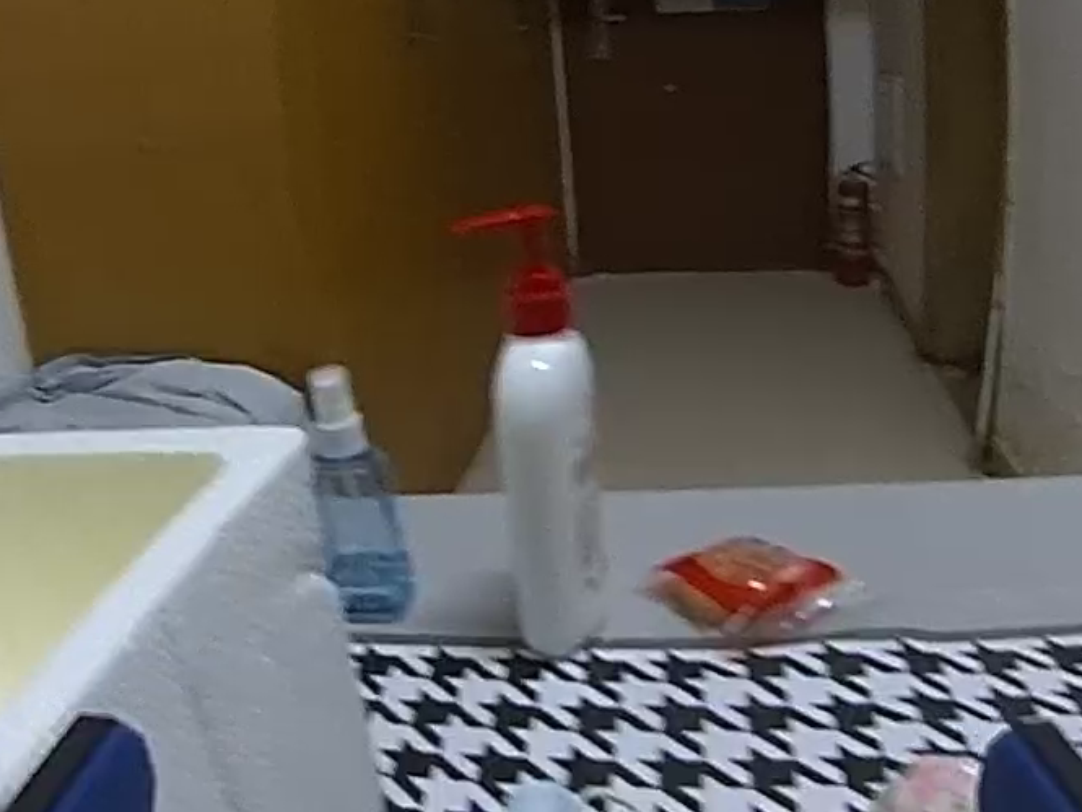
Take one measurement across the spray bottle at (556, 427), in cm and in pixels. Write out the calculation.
True size ≈ 4.3 cm
Edges: (494, 438), (593, 421)
Size in pixels = √((593 − 494)² + (438 − 421)²) = 100 px
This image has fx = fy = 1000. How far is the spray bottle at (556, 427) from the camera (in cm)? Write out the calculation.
Depth = focal length × true size ÷ size in pixels = 1000 × 4.3 ÷ 100 = 43.0 cm
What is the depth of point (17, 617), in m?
0.33
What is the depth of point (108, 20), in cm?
136.8
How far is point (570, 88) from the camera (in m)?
3.76
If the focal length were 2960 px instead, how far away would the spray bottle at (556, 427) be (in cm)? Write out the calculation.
Depth = focal length × true size ÷ size in pixels = 2960 × 4.3 ÷ 100 = 127.3 cm
